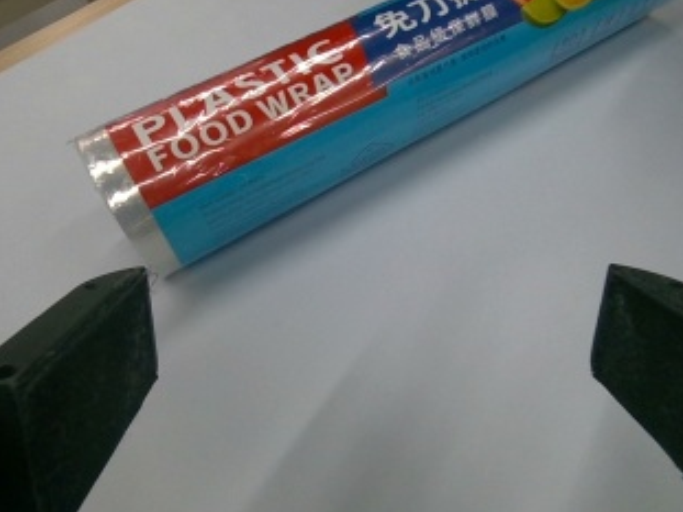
Along the camera's viewing axis, the point at (662, 82) is 9.2 inches out.
Seen from the camera, of the point at (229, 280) and the point at (490, 113) the further one is the point at (490, 113).
The point at (290, 464) has a depth from the camera of 5.6 inches.
The point at (165, 60) appears at a camera distance of 12.1 inches.
The point at (321, 407) lies at roughly 6.0 inches from the camera.
The actual distance between the point at (321, 407) and the point at (165, 60) is close to 10.2 inches.
Measured point to point, the point at (229, 280) and the point at (490, 113) are 5.9 inches apart.
